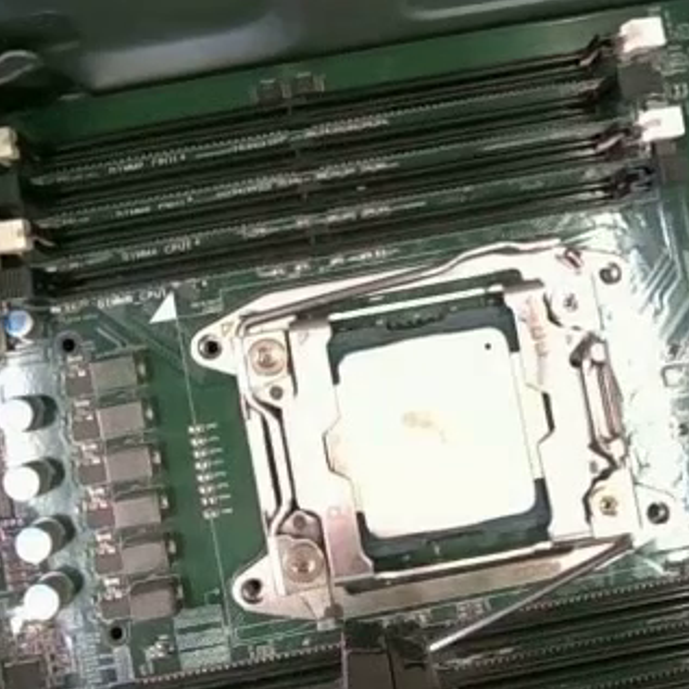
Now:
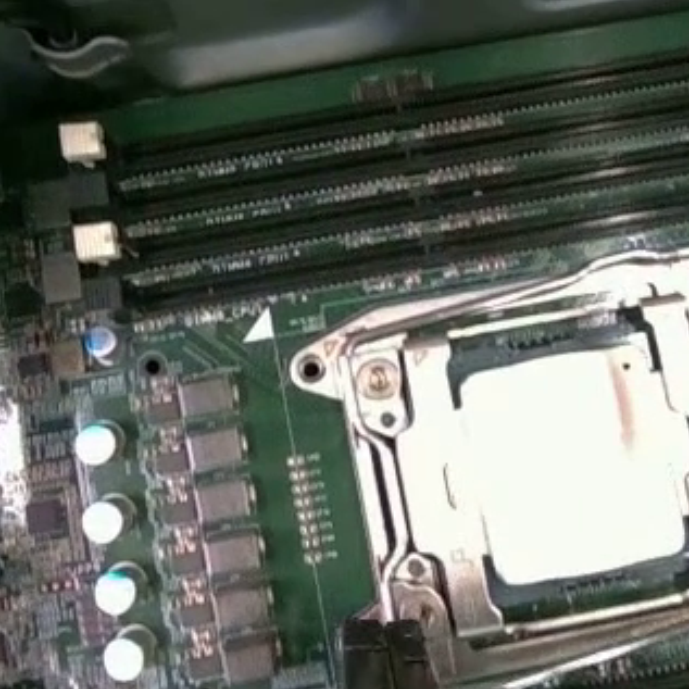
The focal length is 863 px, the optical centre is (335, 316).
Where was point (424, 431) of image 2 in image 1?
[306, 403]
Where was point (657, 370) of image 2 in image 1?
[516, 350]
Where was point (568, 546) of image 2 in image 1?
[432, 504]
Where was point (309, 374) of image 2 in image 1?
[209, 352]
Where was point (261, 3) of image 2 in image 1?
[157, 18]
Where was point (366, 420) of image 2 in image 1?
[256, 393]
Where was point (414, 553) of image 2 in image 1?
[297, 510]
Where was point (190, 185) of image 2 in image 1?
[102, 180]
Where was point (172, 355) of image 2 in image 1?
[86, 334]
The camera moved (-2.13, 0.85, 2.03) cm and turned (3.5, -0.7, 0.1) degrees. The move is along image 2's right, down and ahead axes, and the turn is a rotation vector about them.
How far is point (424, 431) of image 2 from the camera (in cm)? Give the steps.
In image 1: (306, 403)
Lens distortion: small
Without the rotation = (306, 403) rotated by (-3.5, 0.7, -0.1) degrees = (317, 457)
Disparity in x = 317 - 424 = -107 px
Pixels from centre = 317 - 335 = -18 px
Depth = (focal length * move right - pixels from centre * move ahead) / disparity = (863 * (-2.13) - (-18) * 2.03) / (-107) = (-1838.19 - (-36.54)) / (-107) = -1801.65 / (-107) = 16.8 cm
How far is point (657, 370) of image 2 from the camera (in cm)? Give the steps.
In image 1: (516, 350)
Lens distortion: small
Without the rotation = (516, 350) rotated by (-3.5, 0.7, -0.1) degrees = (528, 403)
Disparity in x = 528 - 657 = -129 px
Pixels from centre = 528 - 335 = 193 px
Depth = (focal length * move right - pixels from centre * move ahead) / disparity = (863 * (-2.13) - 193 * 2.03) / (-129) = (-1838.19 - 391.79) / (-129) = -2229.98 / (-129) = 17.3 cm
